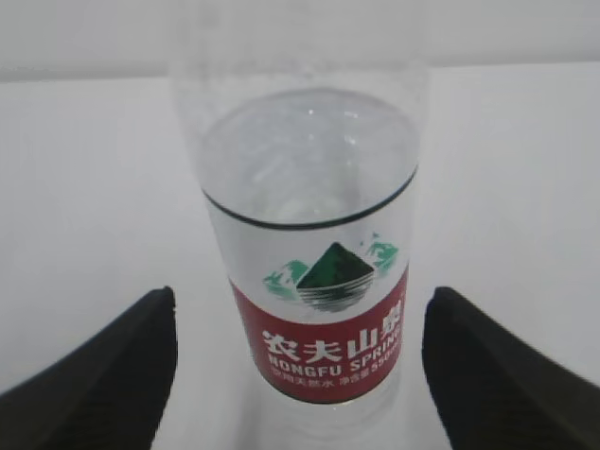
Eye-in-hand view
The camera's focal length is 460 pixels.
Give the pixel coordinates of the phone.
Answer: Not visible
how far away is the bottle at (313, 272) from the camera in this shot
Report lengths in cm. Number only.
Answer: 11.9
